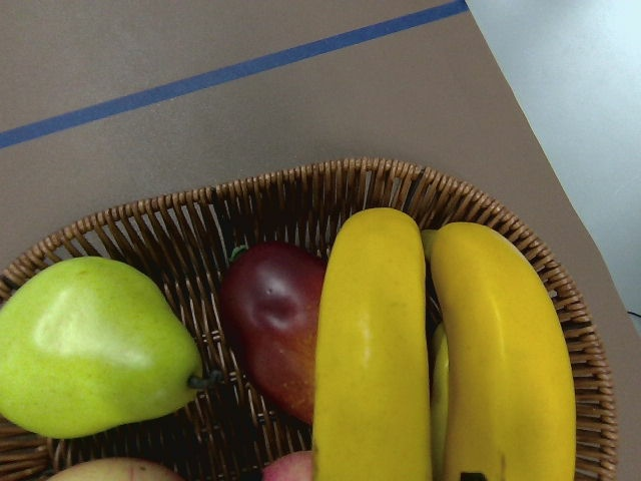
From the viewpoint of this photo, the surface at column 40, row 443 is 22 cm away.
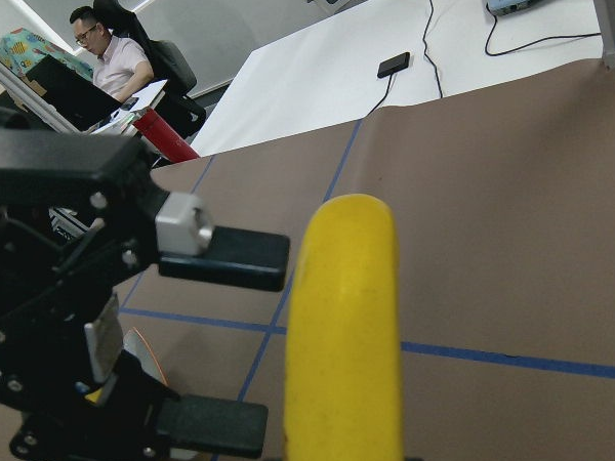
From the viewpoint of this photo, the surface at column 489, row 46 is 91 cm away.
